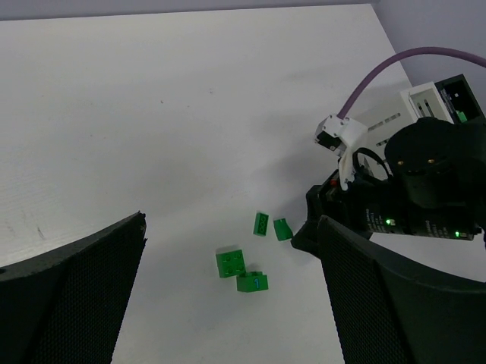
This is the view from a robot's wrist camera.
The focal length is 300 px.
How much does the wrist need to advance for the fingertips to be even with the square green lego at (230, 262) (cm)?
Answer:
8.8 cm
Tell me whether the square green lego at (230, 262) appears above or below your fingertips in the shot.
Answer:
below
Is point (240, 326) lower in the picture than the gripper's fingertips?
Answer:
yes
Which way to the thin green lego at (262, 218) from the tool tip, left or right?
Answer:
right
